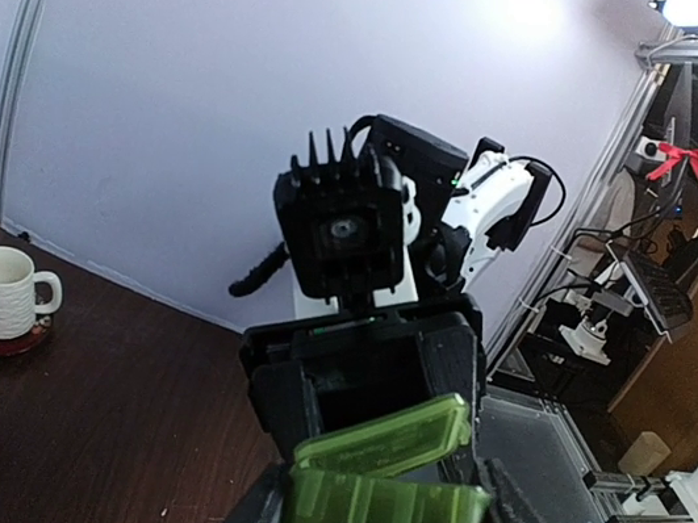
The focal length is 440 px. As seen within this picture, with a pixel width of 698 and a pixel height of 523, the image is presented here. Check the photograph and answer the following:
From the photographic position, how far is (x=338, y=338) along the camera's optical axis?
6.76 inches

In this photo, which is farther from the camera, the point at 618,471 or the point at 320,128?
the point at 618,471

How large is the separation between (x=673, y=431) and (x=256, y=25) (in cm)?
293.3

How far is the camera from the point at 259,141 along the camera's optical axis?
66.5cm

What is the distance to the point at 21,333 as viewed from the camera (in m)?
0.471

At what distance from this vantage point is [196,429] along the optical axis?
50.8cm

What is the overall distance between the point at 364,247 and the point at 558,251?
2.225ft

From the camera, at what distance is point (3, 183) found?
2.222 ft

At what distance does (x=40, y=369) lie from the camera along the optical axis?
0.460 metres

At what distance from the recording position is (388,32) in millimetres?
597

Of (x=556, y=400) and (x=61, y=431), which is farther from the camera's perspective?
(x=556, y=400)

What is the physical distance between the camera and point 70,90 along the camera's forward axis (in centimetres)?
62.4

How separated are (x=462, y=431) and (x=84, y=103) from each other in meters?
0.783

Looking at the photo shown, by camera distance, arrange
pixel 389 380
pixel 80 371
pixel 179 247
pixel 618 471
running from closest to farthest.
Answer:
pixel 389 380 < pixel 80 371 < pixel 179 247 < pixel 618 471

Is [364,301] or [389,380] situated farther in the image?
[364,301]

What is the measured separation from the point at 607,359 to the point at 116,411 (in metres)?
1.367

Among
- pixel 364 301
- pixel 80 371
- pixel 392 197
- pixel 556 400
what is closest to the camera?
pixel 392 197

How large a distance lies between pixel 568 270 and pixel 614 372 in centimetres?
272.6

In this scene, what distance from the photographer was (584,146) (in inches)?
25.89

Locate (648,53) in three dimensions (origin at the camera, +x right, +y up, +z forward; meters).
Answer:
(0.491, 0.346, 0.558)

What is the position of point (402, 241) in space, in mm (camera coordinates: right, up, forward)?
(18, 7, 144)

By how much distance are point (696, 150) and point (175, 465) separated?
763 mm

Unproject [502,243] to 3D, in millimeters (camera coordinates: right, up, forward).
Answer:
(180, 21, 496)
